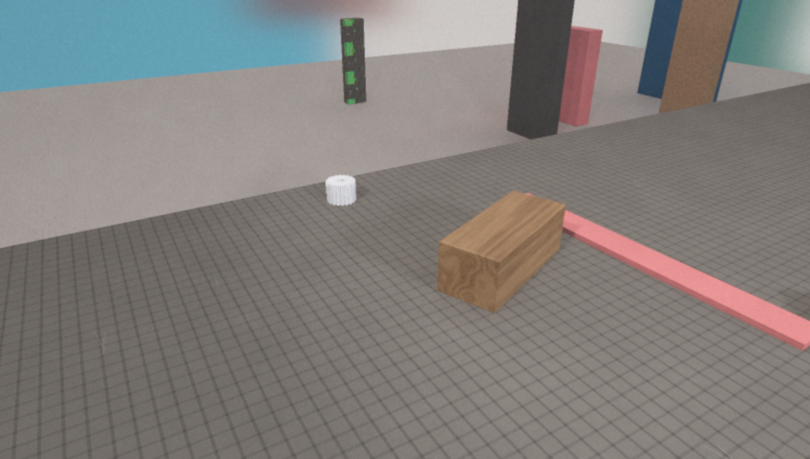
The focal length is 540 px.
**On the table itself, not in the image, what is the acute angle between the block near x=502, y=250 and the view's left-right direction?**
53 degrees

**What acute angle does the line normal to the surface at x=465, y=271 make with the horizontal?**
0 degrees

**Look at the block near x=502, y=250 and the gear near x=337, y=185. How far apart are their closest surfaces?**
7 inches

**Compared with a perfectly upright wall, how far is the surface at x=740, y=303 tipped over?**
90 degrees

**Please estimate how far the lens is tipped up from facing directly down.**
63 degrees

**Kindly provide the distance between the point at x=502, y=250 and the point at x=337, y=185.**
9 inches

